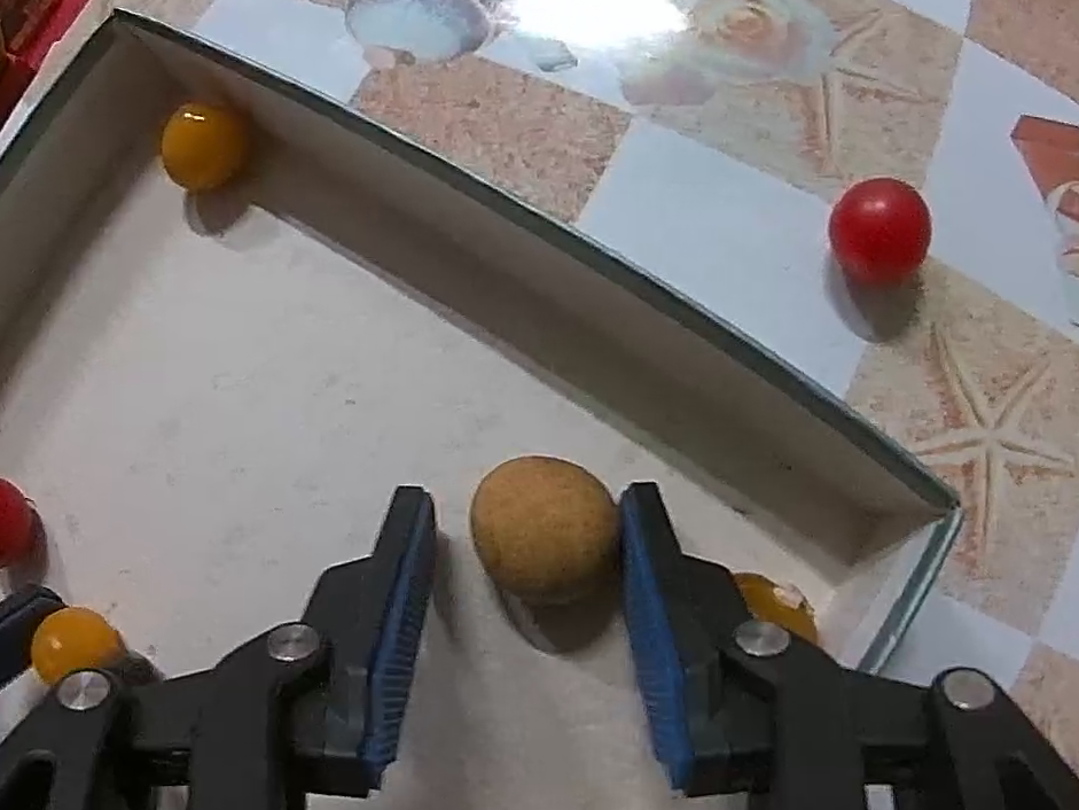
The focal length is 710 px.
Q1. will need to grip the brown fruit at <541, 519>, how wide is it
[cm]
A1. about 2.4 cm

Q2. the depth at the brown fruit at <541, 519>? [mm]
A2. about 109 mm

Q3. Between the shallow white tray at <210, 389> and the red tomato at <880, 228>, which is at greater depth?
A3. the shallow white tray

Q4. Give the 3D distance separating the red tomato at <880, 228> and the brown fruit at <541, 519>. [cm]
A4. about 8.1 cm

